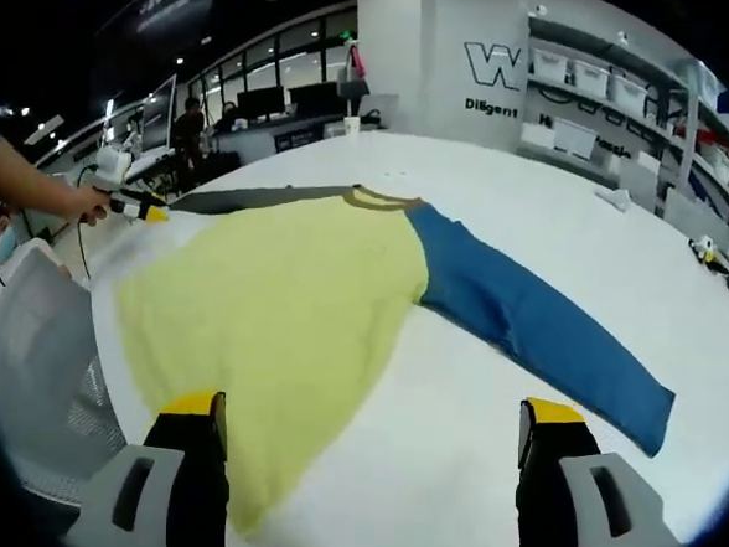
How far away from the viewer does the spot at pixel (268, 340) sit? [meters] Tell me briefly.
Depth: 0.207m.

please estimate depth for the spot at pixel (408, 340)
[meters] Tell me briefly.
Around 0.206m.

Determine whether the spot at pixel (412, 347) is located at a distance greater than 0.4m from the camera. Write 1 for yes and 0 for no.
0

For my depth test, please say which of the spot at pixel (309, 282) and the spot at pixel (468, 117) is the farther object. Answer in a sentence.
The spot at pixel (468, 117) is further away.

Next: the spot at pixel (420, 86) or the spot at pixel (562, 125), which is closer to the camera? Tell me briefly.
The spot at pixel (562, 125), it seems.

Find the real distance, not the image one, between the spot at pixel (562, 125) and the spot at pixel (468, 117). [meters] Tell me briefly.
About 0.968m apart.

